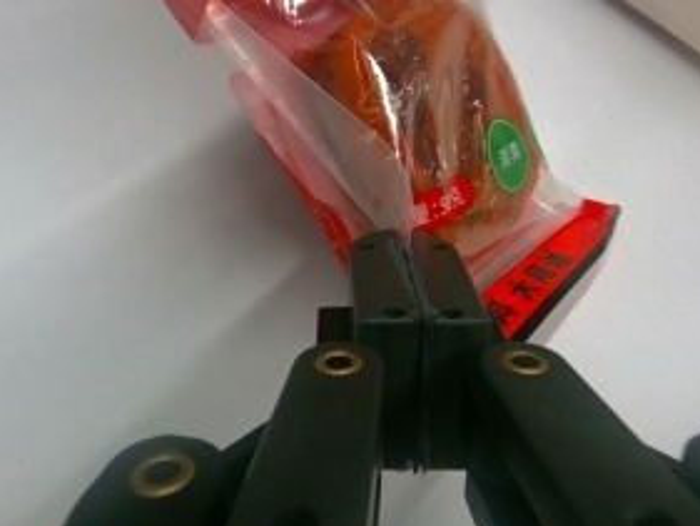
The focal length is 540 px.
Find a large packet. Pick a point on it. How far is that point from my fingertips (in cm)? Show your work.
Where the fingertips would meet: at (387, 276), depth ~ 10.8 cm
Large packet: at (372, 81), depth ~ 10.6 cm
Forward = object depth - fingertip depth = 10.6 - 10.8 = -0.2 cm
Right of the fingertips ~ -0.3 cm
Down from the fingertips ~ -3.8 cm
Straight-line distance = sqrt(forward**2 + right**2 + down**2) = sqrt((-0.2)**2 + (-0.3)**2 + (-3.8)**2) = 3.8 cm
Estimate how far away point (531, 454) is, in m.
0.061
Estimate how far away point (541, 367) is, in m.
0.076
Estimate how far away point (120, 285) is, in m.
0.119
